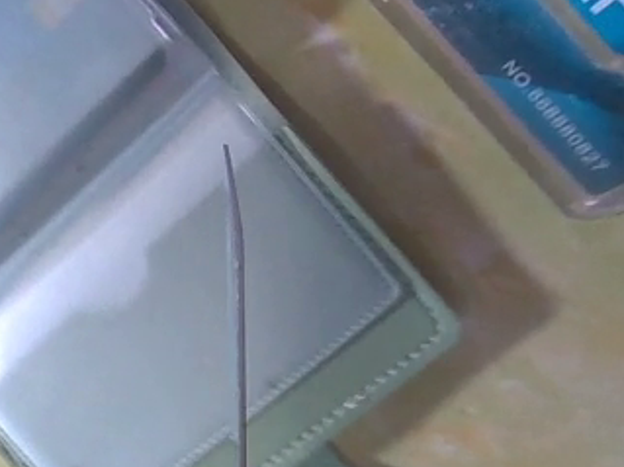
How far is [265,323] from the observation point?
16.6 centimetres

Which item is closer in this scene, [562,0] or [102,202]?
[562,0]

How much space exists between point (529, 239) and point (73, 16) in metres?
0.106

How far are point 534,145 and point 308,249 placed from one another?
5.2 centimetres

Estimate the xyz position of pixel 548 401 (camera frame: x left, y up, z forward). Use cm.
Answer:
(-5.1, -3.7, 17.2)

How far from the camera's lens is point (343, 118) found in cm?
16.5

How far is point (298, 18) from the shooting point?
0.162 m

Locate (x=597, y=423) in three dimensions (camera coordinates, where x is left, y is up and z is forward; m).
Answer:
(-0.061, -0.041, 0.172)

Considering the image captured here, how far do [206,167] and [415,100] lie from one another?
0.046 meters

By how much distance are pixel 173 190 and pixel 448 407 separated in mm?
78

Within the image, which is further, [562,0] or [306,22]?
[306,22]

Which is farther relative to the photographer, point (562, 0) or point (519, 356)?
point (519, 356)

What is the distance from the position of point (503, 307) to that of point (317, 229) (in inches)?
1.73

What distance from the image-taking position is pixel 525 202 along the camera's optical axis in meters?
0.165

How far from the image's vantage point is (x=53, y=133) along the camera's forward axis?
0.517 feet

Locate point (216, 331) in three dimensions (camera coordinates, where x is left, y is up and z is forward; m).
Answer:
(0.021, -0.021, 0.167)

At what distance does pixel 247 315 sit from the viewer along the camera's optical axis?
0.543 ft

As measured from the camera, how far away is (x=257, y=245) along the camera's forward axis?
163 millimetres

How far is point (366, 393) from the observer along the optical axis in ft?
0.547

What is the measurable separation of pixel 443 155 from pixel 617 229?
3.9 centimetres

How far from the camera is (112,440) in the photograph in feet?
0.567
